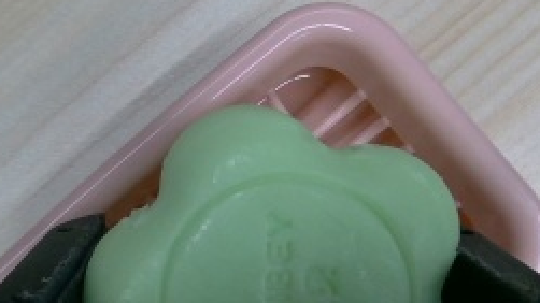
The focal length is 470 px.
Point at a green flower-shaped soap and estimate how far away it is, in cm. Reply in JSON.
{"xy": [263, 286], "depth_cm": 7.0}
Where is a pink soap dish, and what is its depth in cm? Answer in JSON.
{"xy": [325, 67], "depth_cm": 11.7}
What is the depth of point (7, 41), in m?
0.13
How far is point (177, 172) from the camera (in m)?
0.07
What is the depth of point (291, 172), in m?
0.07
